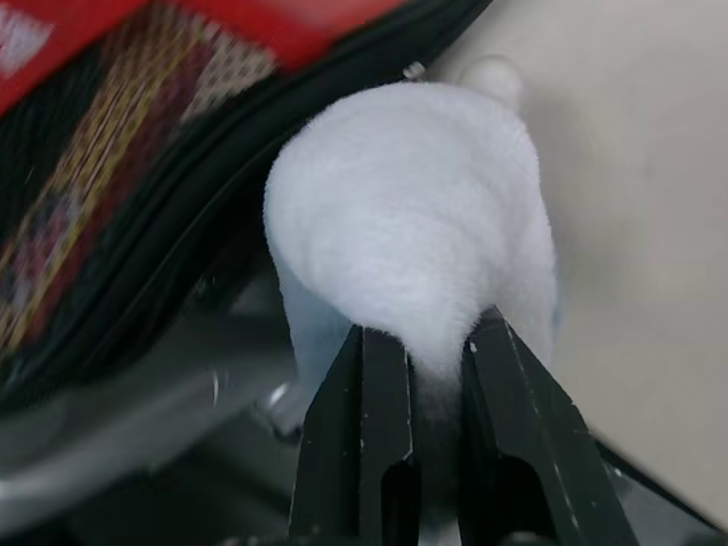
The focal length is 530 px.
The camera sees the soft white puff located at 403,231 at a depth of 76 millimetres.
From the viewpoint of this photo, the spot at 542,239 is 99 millimetres away.
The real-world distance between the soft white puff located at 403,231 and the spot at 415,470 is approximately 32 millimetres.
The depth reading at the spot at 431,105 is 96 millimetres.
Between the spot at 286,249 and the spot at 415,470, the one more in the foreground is the spot at 415,470.
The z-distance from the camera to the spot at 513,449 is 62 millimetres.
